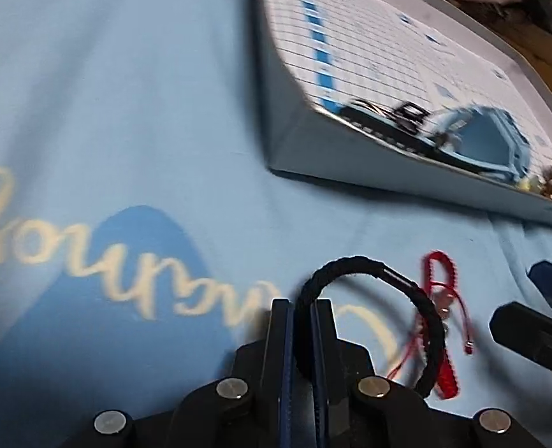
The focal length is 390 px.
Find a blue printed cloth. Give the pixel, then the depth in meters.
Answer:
(19,72), 0.105 meters

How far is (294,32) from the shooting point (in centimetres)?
21.0

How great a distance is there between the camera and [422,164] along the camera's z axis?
152 mm

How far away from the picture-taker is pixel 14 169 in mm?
90

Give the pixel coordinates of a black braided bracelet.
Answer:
(356, 266)

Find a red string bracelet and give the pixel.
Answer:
(438,278)

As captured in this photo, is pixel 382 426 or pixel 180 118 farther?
pixel 180 118

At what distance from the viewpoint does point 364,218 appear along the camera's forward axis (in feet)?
0.541

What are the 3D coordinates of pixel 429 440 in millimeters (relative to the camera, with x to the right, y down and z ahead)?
(26, 38, 57)

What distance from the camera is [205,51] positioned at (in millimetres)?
169

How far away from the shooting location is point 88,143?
114 millimetres

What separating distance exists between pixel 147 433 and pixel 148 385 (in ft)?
0.074

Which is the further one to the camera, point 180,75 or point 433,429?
point 180,75

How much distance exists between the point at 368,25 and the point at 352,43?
1.77 inches

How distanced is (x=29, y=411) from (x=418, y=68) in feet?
0.953

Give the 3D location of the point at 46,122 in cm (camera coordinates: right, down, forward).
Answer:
(-7.2, -3.1, 10.5)

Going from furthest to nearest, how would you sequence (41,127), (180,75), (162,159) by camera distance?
(180,75), (162,159), (41,127)

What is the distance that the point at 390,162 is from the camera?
15.1cm

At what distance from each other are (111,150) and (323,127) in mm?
74

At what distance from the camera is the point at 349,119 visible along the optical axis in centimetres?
17.3
